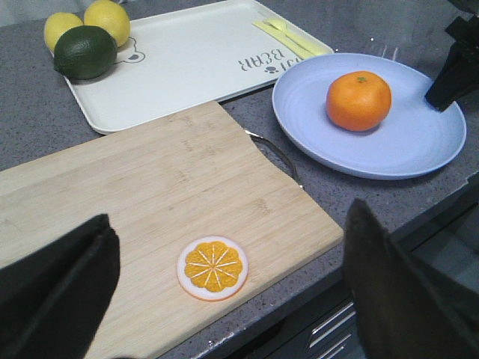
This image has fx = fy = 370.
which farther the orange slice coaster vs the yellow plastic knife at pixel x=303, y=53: the yellow plastic knife
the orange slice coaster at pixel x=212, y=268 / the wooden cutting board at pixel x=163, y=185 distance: 4 inches
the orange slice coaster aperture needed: 2 inches
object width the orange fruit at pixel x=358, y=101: 3 inches
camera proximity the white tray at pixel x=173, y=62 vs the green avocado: the green avocado
